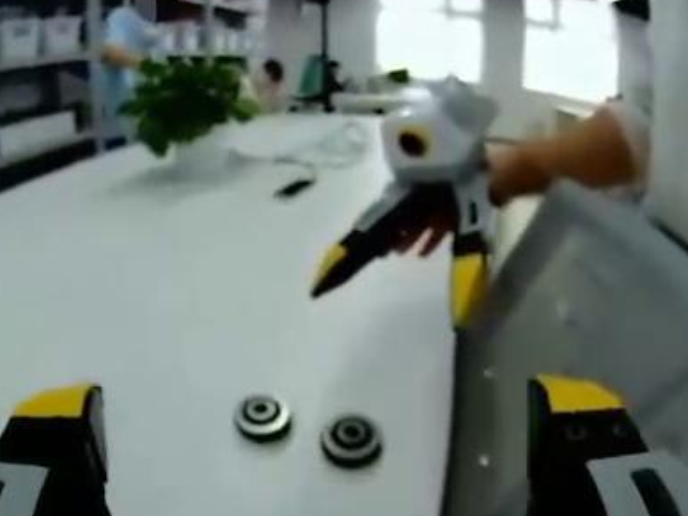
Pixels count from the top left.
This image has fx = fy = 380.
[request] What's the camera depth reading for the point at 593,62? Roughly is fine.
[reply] Approximately 152 inches.
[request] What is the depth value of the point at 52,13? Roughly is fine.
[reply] Approximately 65 inches.
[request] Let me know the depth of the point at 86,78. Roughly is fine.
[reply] Approximately 88 inches.
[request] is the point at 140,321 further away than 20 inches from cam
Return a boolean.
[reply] False
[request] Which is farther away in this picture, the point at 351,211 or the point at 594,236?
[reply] The point at 351,211.
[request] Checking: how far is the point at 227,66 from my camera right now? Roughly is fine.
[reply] Approximately 31 inches.
